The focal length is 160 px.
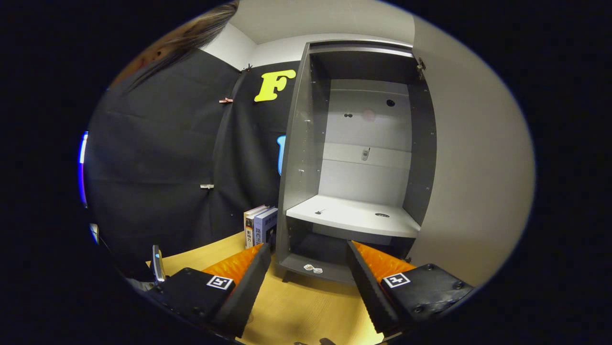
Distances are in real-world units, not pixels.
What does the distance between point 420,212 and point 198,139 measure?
1.162 m

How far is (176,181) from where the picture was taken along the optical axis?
0.657m

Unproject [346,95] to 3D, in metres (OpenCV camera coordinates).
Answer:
(0.174, -0.403, 0.576)

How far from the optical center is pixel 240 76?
3.065 feet

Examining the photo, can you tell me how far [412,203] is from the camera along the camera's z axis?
40.4 centimetres

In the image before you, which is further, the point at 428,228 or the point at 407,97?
the point at 407,97

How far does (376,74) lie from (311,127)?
42.1 cm

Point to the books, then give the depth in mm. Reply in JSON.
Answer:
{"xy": [260, 225], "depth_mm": 504}

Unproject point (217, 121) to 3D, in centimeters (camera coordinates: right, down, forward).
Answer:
(-62.8, -43.8, 88.8)

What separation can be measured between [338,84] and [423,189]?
60.3cm

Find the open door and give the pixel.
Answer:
(473, 167)

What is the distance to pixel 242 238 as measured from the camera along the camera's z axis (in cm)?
71.1

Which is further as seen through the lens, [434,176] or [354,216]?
[354,216]

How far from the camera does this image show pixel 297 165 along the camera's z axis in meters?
0.399

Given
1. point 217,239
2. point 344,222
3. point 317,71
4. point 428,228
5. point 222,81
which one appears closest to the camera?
point 428,228

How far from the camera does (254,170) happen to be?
2.890ft

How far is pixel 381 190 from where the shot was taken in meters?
0.542

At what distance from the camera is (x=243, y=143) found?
887 mm

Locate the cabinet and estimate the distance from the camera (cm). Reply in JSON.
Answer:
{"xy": [363, 143], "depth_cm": 56.3}
